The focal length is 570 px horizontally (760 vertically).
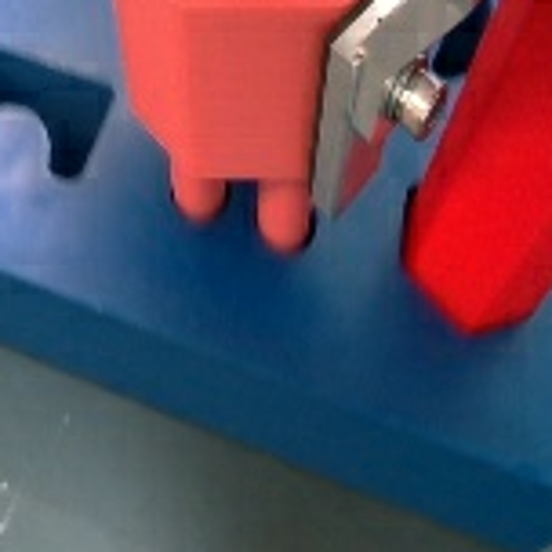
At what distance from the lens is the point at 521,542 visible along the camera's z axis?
0.186 meters

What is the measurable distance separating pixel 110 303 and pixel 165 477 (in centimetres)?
5.6

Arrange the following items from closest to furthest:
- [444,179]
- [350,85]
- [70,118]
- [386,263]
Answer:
[350,85] → [444,179] → [386,263] → [70,118]

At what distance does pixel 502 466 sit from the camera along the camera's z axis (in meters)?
0.152

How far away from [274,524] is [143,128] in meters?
0.103

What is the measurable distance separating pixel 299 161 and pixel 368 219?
0.039 m

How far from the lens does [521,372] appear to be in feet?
0.527

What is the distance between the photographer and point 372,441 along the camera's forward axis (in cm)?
16.3

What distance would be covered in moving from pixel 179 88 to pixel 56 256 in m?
0.057

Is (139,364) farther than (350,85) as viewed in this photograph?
Yes

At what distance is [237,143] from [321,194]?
0.023 m

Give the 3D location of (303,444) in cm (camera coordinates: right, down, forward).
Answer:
(0.8, 3.8, 17.8)

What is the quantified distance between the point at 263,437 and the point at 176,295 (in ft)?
0.163

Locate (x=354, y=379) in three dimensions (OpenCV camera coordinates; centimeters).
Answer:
(2.0, 2.0, 15.4)

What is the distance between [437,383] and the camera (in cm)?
15.6

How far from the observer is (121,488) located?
184 millimetres

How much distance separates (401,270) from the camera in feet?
0.550

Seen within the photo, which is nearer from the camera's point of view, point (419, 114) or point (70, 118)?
point (419, 114)

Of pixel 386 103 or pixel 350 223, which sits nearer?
pixel 386 103

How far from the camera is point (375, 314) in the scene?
0.162m

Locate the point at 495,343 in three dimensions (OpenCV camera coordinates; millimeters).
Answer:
(60, 14, 163)

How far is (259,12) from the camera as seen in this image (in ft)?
0.363

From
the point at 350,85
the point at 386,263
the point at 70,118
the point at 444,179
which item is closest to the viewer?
the point at 350,85
